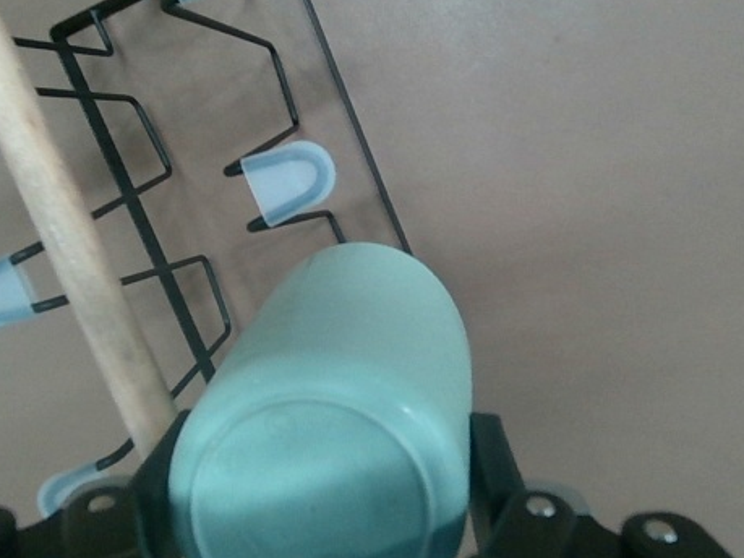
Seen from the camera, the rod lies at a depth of 14.7 cm.
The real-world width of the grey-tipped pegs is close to 2.5 cm.
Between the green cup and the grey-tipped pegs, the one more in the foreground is the green cup.
